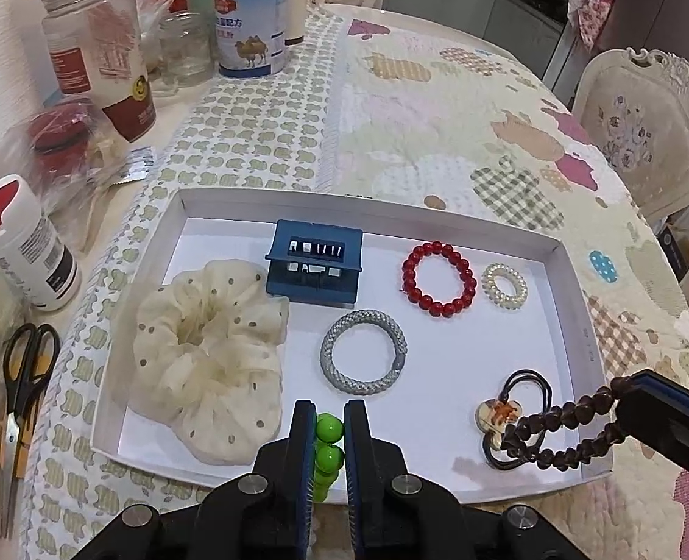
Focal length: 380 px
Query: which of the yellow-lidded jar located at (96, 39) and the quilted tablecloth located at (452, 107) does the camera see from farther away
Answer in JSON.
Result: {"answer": "quilted tablecloth"}
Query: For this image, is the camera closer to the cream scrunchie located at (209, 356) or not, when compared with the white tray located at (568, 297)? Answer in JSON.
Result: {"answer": true}
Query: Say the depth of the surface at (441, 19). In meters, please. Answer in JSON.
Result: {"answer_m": 2.611}
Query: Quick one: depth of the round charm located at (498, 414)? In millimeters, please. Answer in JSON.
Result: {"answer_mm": 227}
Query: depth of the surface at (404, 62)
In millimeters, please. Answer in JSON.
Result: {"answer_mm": 560}
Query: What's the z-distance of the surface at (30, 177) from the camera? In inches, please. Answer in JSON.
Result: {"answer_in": 9.5}
